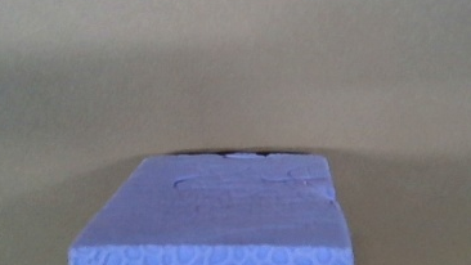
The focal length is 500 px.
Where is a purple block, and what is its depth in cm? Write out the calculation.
Pixel: (216, 243)
Opposite edges: (70, 249), (349, 241)
Size in the image = sqrt((349 - 70)**2 + (249 - 241)**2) = 279 px
Physical size ~ 5.7 cm
Depth = focal length * physical size / size in the image = 500 * 5.7 / 279 = 10.2 cm
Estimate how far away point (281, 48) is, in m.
0.160
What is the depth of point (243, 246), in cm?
9.9
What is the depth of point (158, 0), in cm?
15.7
